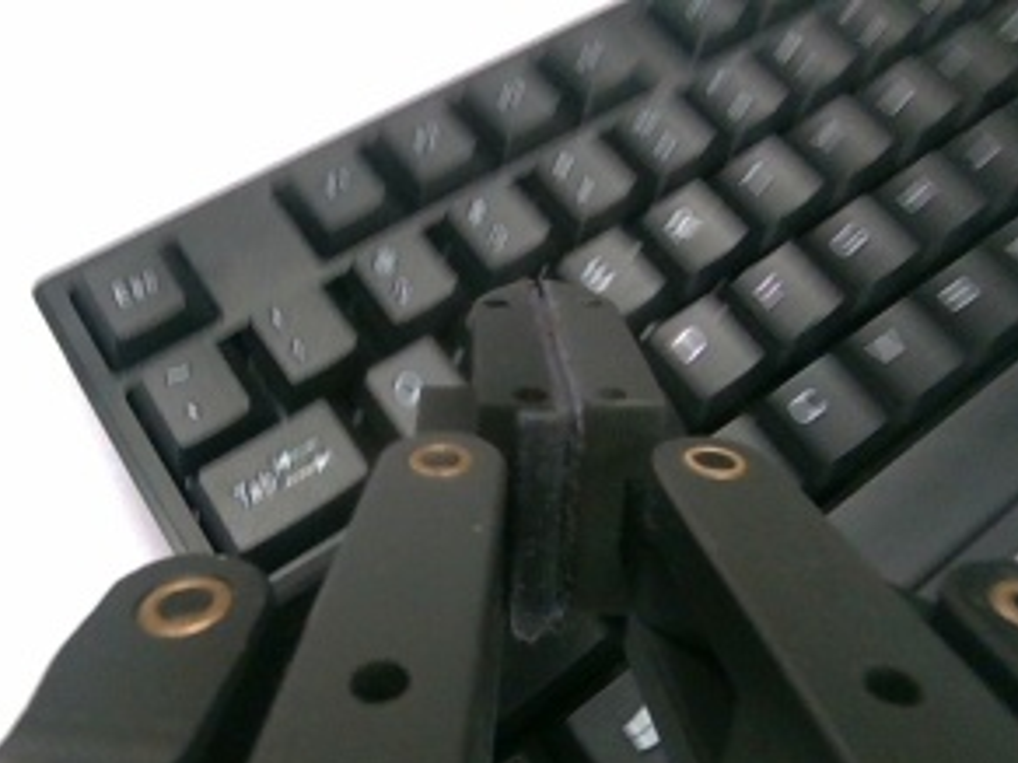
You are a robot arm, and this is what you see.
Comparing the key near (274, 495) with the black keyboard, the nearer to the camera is the key.
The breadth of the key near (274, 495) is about 2.4 centimetres.
